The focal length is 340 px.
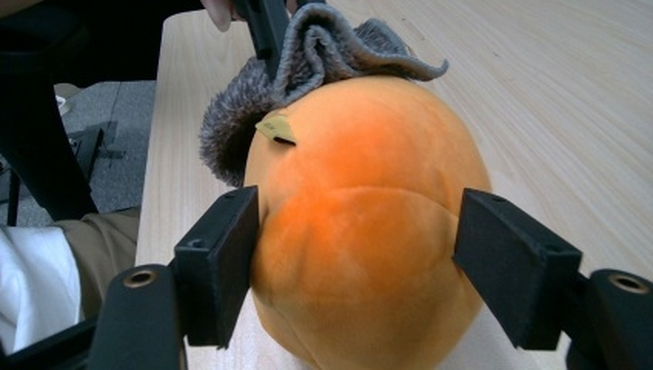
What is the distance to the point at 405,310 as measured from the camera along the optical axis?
87mm

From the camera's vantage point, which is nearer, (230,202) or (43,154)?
(230,202)

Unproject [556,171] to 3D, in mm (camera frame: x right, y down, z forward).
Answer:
(166, -9, 239)

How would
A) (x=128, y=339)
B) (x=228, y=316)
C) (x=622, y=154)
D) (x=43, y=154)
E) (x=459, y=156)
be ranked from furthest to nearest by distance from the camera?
(x=43, y=154), (x=622, y=154), (x=459, y=156), (x=228, y=316), (x=128, y=339)

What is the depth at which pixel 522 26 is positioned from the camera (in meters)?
0.382

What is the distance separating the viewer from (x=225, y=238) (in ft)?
0.233

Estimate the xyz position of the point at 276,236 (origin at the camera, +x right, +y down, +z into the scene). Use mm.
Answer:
(-13, 13, 86)

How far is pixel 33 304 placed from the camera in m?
0.246

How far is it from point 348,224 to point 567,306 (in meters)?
0.047

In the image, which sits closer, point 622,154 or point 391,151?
point 391,151

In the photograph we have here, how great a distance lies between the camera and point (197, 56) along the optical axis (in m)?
0.368

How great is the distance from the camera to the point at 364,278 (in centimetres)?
8.2

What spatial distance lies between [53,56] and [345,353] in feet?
1.188

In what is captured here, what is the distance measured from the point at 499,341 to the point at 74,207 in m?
0.535

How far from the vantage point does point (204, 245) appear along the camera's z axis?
6.7 centimetres

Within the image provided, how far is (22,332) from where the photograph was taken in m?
0.234

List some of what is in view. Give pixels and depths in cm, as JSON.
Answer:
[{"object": "plush", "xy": [362, 171], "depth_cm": 8.7}, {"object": "small yellow tag", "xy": [274, 127], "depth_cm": 10.0}, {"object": "cloth", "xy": [324, 47], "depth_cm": 13.2}]

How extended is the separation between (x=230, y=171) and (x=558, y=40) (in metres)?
0.380
